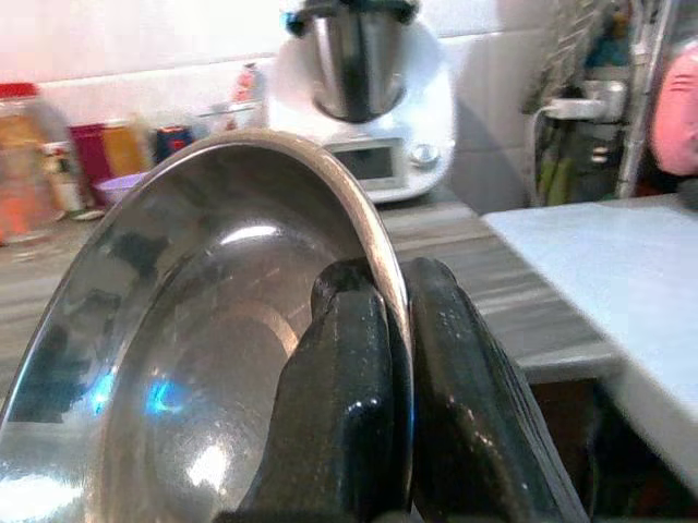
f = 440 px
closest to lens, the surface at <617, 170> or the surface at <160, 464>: the surface at <160, 464>
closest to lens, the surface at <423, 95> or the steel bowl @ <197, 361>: the steel bowl @ <197, 361>
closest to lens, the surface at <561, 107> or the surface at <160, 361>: the surface at <160, 361>
